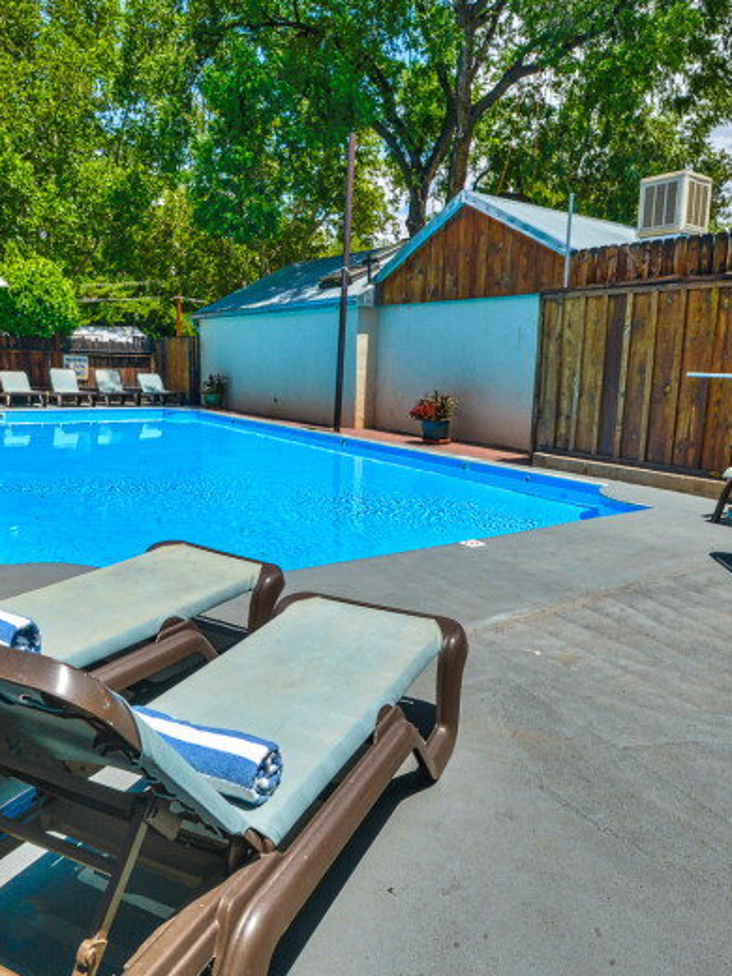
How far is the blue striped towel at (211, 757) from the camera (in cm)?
155.2
